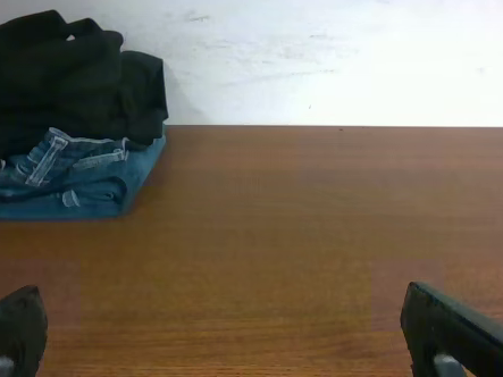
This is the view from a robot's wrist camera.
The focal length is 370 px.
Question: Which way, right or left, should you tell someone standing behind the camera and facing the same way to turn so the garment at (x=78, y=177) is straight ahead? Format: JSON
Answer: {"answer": "left"}

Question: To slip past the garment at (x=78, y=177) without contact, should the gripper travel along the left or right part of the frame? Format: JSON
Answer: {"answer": "right"}

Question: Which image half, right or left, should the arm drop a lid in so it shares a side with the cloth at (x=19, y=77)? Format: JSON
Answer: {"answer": "left"}

